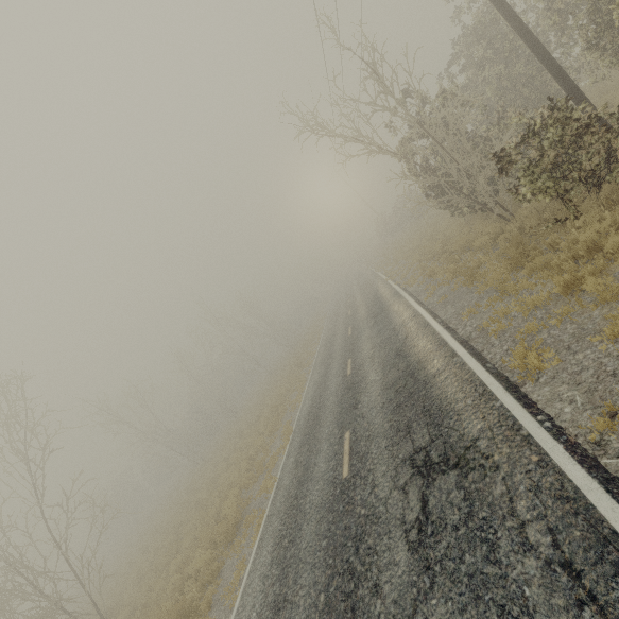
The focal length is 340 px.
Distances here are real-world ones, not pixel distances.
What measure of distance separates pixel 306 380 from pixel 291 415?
3343 millimetres

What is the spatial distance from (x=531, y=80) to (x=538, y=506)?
16.2 meters

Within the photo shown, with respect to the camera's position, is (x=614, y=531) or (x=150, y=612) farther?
(x=150, y=612)

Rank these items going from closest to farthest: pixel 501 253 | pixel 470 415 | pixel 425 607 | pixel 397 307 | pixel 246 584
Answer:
pixel 425 607 → pixel 470 415 → pixel 246 584 → pixel 501 253 → pixel 397 307

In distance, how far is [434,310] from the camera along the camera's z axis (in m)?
11.2

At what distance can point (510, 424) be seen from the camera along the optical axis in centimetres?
482

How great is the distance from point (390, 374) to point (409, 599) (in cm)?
604

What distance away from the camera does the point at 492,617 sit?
3.21 metres

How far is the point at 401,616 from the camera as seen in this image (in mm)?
3953

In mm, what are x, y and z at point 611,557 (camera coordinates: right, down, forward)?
(2568, 2112, 2840)

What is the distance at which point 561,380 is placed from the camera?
4.85 m

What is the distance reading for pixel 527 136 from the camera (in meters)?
7.45

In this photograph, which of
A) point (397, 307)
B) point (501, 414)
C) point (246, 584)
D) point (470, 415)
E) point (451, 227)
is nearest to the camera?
point (501, 414)

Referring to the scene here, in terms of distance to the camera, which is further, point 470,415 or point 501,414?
point 470,415

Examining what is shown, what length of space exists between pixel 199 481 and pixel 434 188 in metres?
23.7

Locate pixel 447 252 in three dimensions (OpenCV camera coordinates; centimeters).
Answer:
(642, -266, 1552)

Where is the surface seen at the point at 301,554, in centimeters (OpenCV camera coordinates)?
(-15, 477, 668)

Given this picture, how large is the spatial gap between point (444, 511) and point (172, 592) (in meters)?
11.3

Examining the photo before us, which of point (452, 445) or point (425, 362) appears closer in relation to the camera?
point (452, 445)
